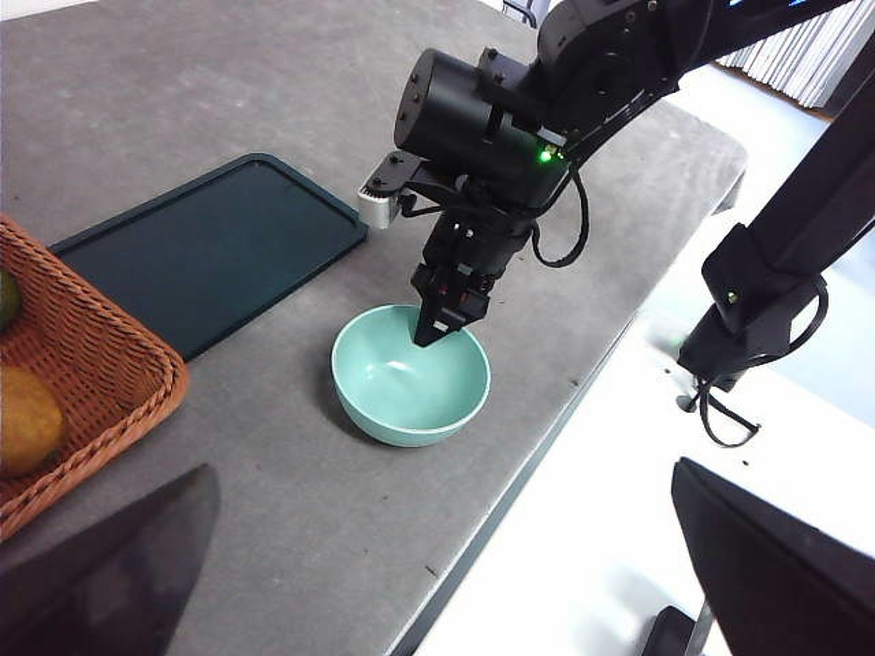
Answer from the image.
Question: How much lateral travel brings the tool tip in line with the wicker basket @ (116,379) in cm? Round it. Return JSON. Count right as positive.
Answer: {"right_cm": -23}

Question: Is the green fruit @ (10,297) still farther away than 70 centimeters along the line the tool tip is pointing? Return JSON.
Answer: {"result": false}

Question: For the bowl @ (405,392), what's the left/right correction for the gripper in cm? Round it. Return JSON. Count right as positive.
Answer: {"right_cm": -4}

